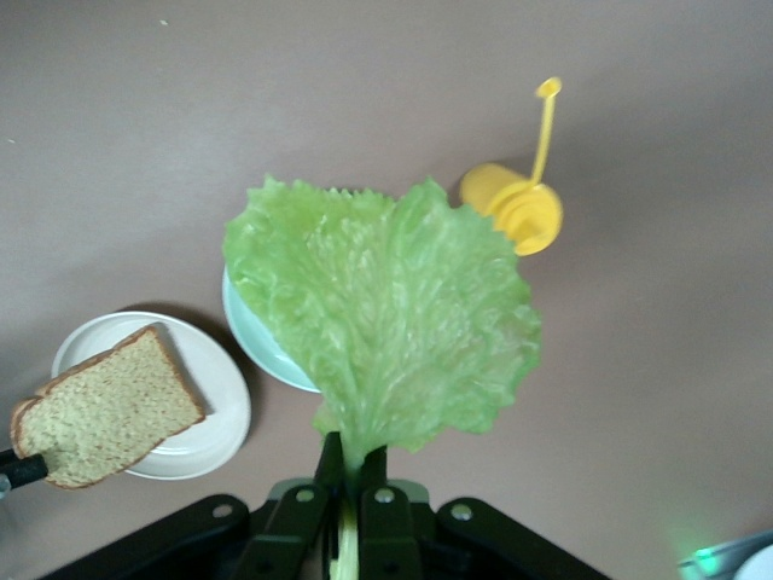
From the camera's angle, does the ruffled green lettuce leaf head right if it's pushed away from the yellow mustard bottle at (519, 204)? Return JSON.
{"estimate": "no"}
Does `assert z(the yellow mustard bottle at (519, 204)) <= z(the ruffled green lettuce leaf)` pass, with z the distance along the camera's optical axis? Return JSON.
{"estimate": "no"}
In this photo, which way should my eyes move to go from the yellow mustard bottle at (519, 204) to the ruffled green lettuce leaf, left or right? Return JSON.
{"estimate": "left"}
